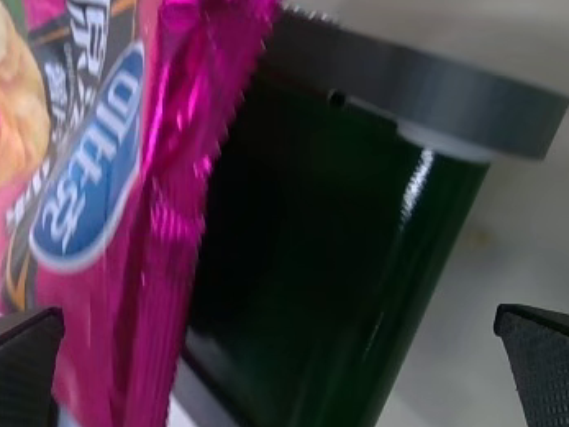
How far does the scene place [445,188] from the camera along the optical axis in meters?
0.104

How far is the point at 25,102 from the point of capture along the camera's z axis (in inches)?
6.92

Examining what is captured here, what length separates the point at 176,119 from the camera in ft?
0.302

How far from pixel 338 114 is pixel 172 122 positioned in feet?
0.101

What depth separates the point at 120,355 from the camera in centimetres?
10.2

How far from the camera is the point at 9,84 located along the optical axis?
0.603ft

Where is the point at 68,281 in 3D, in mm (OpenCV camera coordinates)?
(-44, 14, 128)

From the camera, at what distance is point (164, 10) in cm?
8.6

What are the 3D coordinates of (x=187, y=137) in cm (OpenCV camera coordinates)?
(-1.4, -1.1, 9.3)

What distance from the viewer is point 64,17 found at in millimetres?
147

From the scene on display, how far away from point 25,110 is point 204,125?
105 mm

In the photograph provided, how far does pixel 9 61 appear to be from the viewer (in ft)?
0.597

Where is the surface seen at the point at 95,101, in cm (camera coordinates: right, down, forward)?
(-3.8, -2.3, 12.8)

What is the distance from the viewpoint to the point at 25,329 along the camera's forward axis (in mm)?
85
